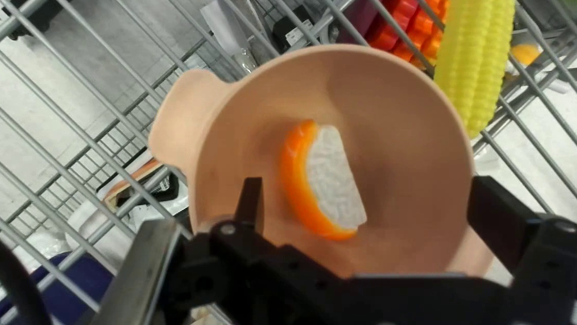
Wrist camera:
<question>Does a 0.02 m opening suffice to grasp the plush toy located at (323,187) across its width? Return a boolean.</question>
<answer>False</answer>
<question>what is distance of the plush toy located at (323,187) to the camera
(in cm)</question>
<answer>19.3 cm.</answer>
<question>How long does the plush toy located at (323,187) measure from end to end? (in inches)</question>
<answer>2.4 in.</answer>
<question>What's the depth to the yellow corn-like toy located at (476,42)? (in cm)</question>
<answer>18.8 cm.</answer>
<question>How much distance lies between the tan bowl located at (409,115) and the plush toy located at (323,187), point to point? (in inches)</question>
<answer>2.2 in.</answer>
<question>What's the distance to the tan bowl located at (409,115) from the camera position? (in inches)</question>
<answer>7.1 in.</answer>
